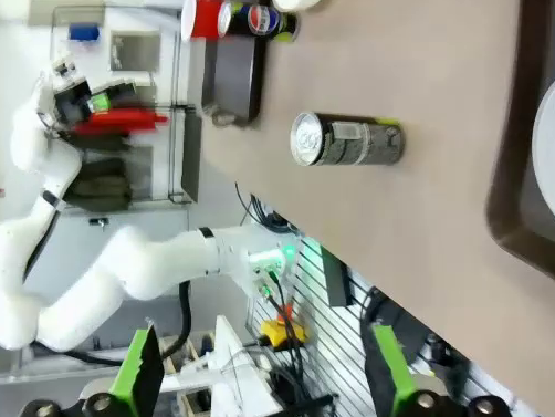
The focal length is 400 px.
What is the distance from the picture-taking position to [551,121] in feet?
0.75

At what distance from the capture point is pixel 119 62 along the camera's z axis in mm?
3376

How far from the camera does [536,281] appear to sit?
0.935 ft

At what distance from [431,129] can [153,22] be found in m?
3.65

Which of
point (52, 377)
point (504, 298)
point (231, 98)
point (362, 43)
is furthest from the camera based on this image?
point (52, 377)

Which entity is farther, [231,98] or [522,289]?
[231,98]

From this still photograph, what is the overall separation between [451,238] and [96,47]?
3.70 meters

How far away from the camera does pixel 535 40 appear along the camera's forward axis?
254 mm

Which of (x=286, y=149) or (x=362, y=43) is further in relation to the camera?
(x=286, y=149)

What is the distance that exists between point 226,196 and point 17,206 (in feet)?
7.02

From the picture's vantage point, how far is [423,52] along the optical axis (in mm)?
379

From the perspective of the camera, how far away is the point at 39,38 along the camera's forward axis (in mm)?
2934

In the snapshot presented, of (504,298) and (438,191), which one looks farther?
(438,191)

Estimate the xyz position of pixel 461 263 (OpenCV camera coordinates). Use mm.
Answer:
(179, 52, 359)

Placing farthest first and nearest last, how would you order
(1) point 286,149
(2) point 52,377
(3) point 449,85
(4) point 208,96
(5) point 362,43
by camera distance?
(2) point 52,377
(4) point 208,96
(1) point 286,149
(5) point 362,43
(3) point 449,85

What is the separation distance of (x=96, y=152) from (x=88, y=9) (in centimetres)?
139.8

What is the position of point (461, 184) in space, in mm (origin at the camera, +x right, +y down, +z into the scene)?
(176, -25, 356)

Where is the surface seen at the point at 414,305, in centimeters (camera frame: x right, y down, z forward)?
(15.2, 10.6, 41.8)

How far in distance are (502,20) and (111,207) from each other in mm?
3994

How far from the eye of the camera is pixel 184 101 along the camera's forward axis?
3.79 metres

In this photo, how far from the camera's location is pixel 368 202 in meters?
0.48

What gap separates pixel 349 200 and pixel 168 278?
1.550 ft

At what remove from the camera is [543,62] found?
0.854 ft
